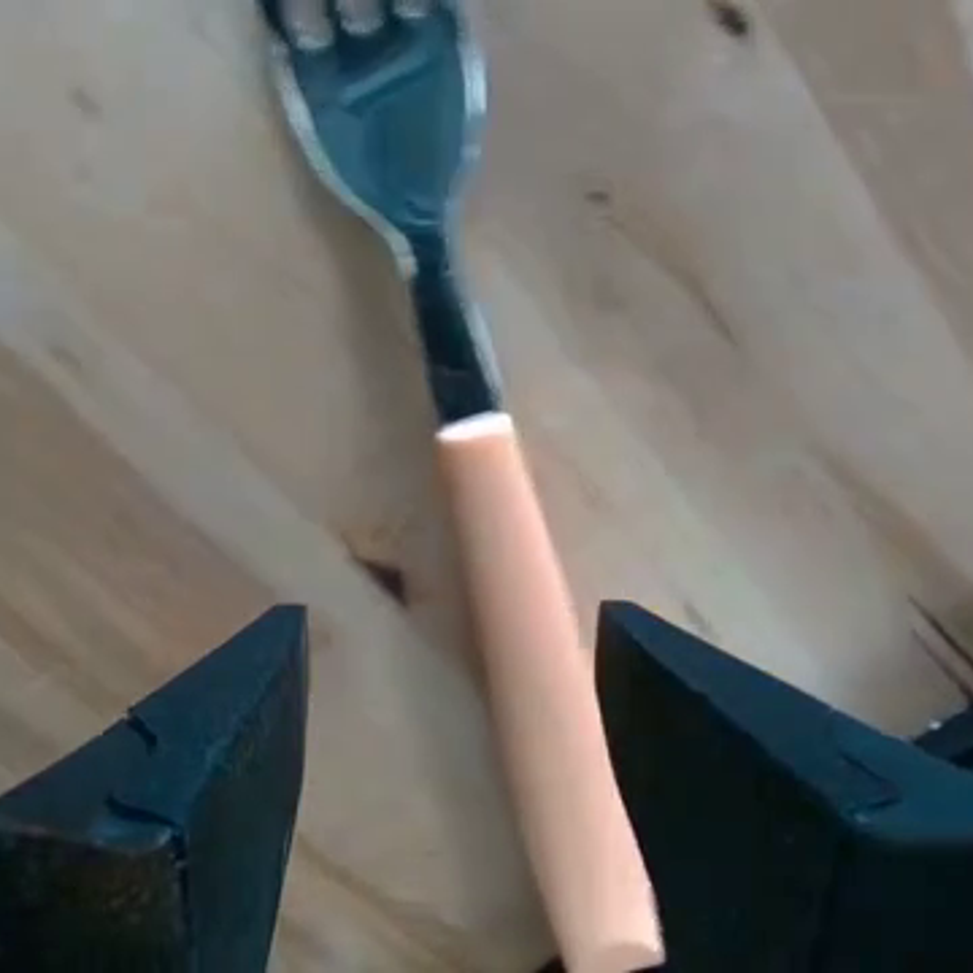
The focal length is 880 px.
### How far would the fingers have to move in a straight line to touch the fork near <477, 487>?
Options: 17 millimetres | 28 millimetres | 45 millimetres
28 millimetres

